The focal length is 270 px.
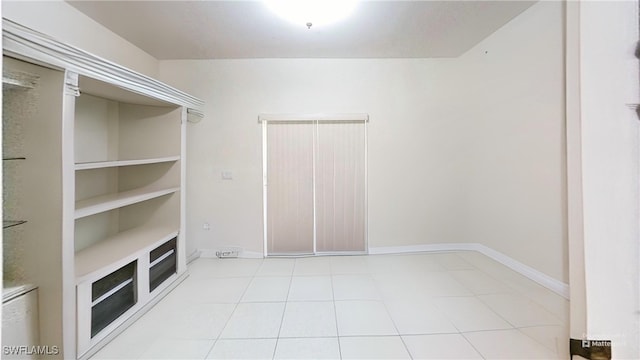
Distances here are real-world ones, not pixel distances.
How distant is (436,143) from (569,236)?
2975mm

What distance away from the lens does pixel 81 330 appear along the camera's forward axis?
182 centimetres

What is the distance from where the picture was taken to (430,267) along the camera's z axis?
11.0 ft

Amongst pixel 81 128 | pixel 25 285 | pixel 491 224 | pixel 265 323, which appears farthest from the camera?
pixel 491 224

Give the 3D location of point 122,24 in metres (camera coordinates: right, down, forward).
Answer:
(-2.03, -1.59, 2.79)

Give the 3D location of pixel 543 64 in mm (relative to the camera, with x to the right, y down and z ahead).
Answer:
(2144, -1108, 2611)

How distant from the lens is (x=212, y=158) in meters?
3.78

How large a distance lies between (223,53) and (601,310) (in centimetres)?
402

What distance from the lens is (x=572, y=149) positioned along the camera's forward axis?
1.07 meters

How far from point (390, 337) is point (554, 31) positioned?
301 cm

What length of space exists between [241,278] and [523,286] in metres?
2.98

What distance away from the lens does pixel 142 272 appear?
2.41 meters

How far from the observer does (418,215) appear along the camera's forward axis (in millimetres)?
3916

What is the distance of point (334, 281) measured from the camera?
3.03m

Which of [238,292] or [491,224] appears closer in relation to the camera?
[238,292]

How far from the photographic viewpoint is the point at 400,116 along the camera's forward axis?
12.6 ft

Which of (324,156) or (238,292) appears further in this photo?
(324,156)

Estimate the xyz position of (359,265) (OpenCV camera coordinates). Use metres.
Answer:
(0.51, 1.09, 3.48)

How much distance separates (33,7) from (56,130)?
1.30 metres

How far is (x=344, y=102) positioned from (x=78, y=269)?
326cm

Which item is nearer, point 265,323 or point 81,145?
point 265,323

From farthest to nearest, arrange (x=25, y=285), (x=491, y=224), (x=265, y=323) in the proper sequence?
(x=491, y=224) → (x=265, y=323) → (x=25, y=285)

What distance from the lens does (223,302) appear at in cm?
259
